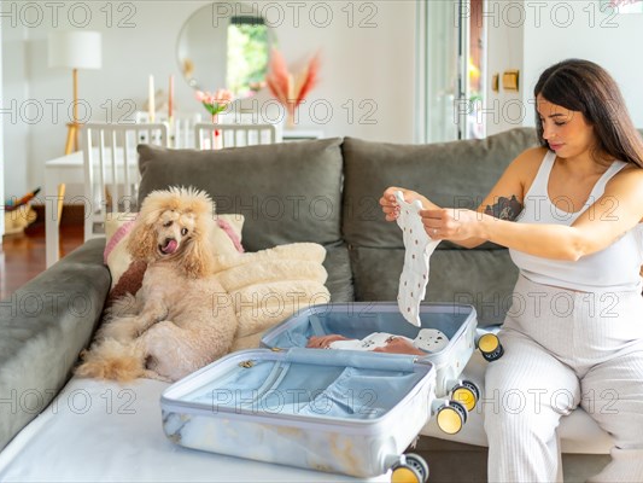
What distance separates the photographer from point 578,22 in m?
3.45

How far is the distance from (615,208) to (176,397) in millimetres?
1042

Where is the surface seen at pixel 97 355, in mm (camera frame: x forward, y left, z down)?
(2236, 543, 276)

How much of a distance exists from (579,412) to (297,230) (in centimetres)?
99

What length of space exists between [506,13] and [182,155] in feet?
5.29

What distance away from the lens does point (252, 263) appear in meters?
2.52

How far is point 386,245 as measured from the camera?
2.73 m

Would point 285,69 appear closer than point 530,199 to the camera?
No

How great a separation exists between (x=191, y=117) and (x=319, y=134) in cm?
95

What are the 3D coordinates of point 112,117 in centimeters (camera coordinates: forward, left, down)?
(722, 163, -97)

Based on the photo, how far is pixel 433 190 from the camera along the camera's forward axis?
8.81 feet

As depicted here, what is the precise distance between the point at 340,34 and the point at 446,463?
537cm

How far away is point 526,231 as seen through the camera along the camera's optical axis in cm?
192

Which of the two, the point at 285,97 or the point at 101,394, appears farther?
the point at 285,97

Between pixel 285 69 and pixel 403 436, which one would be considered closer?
pixel 403 436

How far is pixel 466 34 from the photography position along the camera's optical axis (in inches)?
186

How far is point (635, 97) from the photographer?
348 centimetres

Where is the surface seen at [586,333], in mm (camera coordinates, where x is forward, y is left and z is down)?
(2090, -603, 210)

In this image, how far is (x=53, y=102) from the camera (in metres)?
7.24

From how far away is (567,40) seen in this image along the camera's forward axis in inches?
136

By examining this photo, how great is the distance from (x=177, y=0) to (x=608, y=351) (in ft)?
18.9

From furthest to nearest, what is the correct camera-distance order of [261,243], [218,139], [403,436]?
[218,139] → [261,243] → [403,436]

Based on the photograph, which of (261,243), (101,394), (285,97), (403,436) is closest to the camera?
(403,436)
